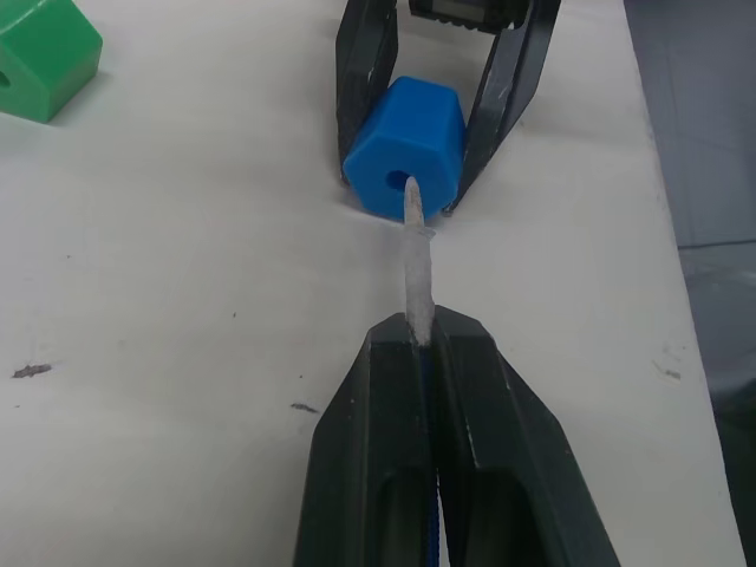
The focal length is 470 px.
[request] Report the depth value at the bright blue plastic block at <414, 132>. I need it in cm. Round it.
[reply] 12 centimetres.
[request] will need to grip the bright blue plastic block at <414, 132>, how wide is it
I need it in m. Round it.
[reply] 0.03 metres.
